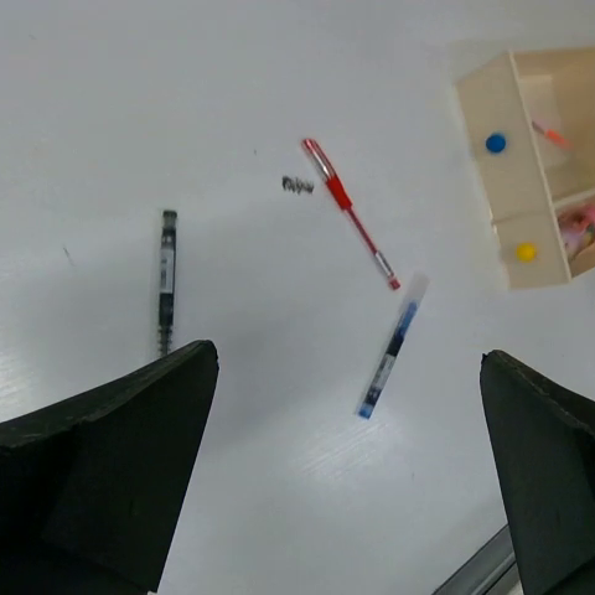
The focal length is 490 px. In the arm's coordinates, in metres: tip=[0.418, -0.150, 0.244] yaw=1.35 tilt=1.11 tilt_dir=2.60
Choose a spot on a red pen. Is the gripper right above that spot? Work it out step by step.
Red pen: pixel (334, 185)
Going straight down, the gripper lands at: (184, 361)
Gap right in the image ≈ 0.110 m
Gap up in the image ≈ 0.148 m
Image right, in the arm's axes = (cos(yaw), sin(yaw)) = (cos(1.35), sin(1.35)) = (0.219, 0.976)
Image up, in the arm's axes = (-sin(yaw), cos(yaw)) = (-0.976, 0.219)
Move = gap right × image right + gap up × image up = 0.110 × (0.219, 0.976) + 0.148 × (-0.976, 0.219) = (-0.120, 0.140) m
Goal = tip + move = (0.418, -0.150) + (-0.120, 0.140) = (0.298, -0.010) m
Length of the move = √((-0.120)² + 0.140²) = 0.184 m
Lined up (within 0.02 m)? 0.184 ≥ 0.02, so no
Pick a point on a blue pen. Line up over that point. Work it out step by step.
Blue pen: pixel (419, 284)
Going straight down, the gripper lands at: (184, 361)
Gap right in the image ≈ 0.208 m
Gap up in the image ≈ 0.074 m
Image right, in the arm's axes = (cos(yaw), sin(yaw)) = (cos(1.35), sin(1.35)) = (0.219, 0.976)
Image up, in the arm's axes = (-sin(yaw), cos(yaw)) = (-0.976, 0.219)
Move = gap right × image right + gap up × image up = 0.208 × (0.219, 0.976) + 0.074 × (-0.976, 0.219) = (-0.027, 0.219) m
Goal = tip + move = (0.418, -0.150) + (-0.027, 0.219) = (0.391, 0.069) m
Length of the move = √((-0.027)² + 0.219²) = 0.221 m
Lined up to begin with (within 0.02 m)? 0.221 ≥ 0.02, so no
